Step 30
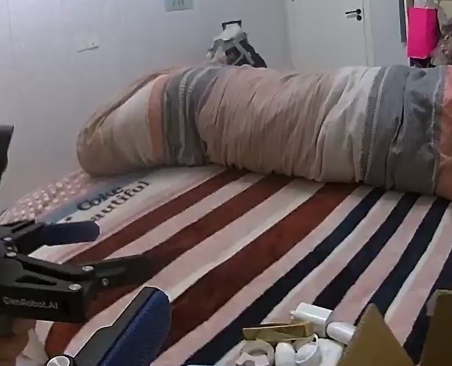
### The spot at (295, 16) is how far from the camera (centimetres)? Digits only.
335.6

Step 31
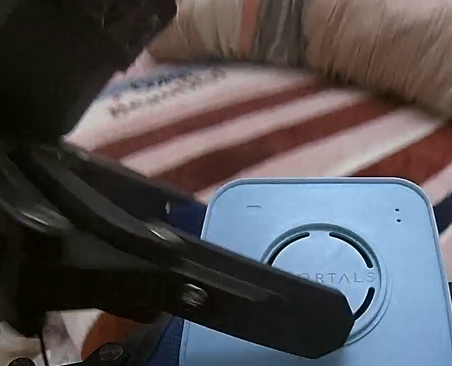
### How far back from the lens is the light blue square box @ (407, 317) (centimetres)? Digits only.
8.0

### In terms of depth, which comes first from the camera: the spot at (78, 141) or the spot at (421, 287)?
spot at (421, 287)

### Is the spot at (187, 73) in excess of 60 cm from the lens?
Yes

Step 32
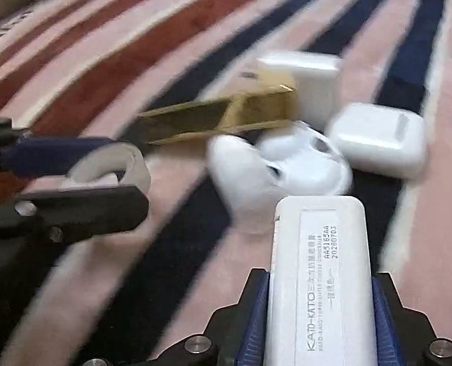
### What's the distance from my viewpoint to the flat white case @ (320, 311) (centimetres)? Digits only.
9.8

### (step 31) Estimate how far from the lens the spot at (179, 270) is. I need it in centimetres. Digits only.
6.8

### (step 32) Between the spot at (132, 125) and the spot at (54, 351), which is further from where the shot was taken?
spot at (132, 125)

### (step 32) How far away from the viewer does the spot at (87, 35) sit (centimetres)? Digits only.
36.7

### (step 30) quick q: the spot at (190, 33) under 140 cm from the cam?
No

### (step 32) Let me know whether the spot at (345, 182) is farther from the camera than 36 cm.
No

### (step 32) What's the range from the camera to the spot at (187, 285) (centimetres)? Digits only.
14.1

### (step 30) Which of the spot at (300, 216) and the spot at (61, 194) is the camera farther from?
spot at (61, 194)

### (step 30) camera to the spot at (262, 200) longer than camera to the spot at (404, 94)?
Yes

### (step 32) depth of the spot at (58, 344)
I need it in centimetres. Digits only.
13.3

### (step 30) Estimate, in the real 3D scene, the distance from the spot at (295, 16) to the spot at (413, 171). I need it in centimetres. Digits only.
327.4

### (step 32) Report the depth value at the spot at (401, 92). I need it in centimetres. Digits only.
20.1

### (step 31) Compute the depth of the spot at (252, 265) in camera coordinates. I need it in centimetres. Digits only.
7.5

